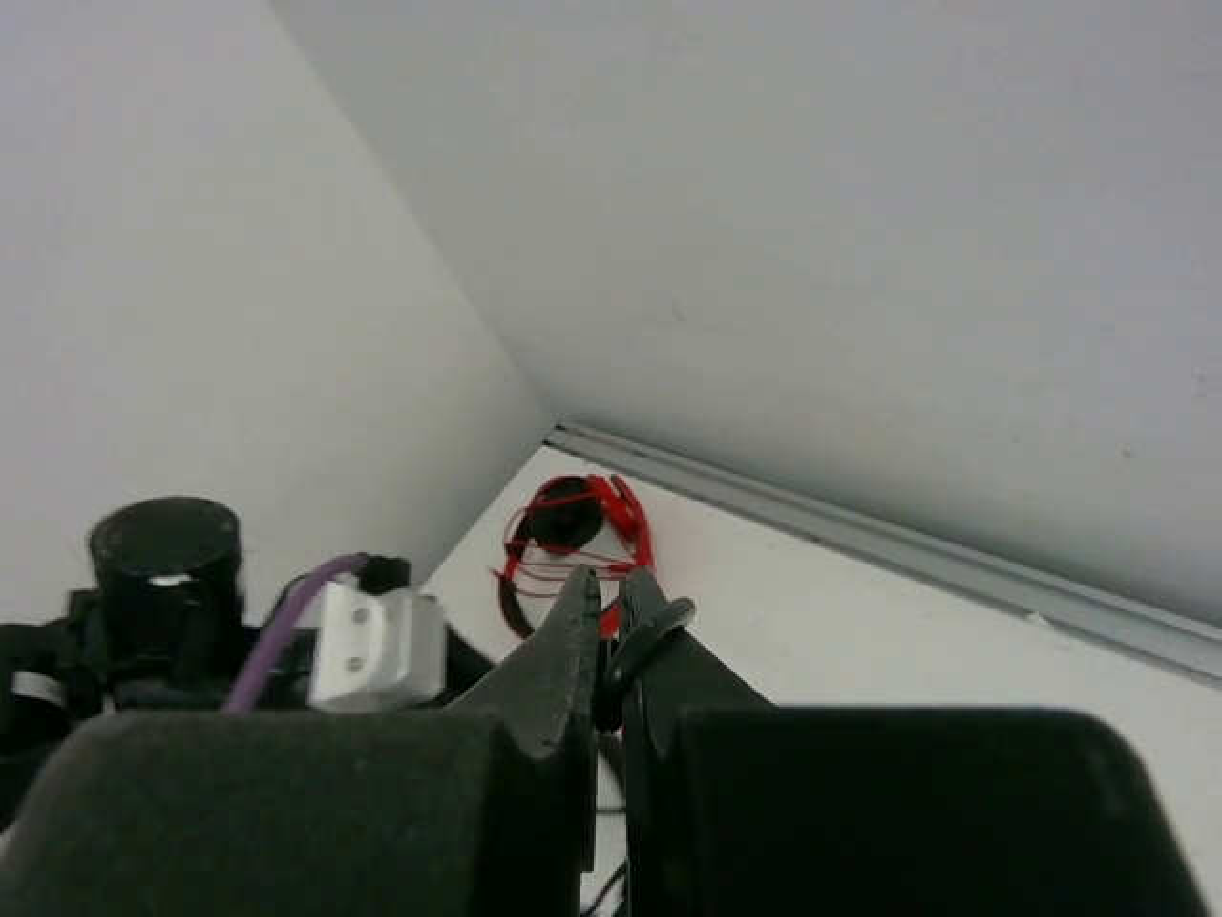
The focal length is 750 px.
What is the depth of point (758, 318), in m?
0.661
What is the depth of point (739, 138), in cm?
52.7
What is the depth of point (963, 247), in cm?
48.1
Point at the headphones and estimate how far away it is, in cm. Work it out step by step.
Pixel: (569, 507)
Edges: (498, 580), (639, 503)
Apparent size = sqrt((639 - 498)^2 + (580 - 503)^2) = 161 px
True size: about 18.2 cm
Distance from the camera = focal length * true size / apparent size = 750 * 18.2 / 161 = 84.8 cm
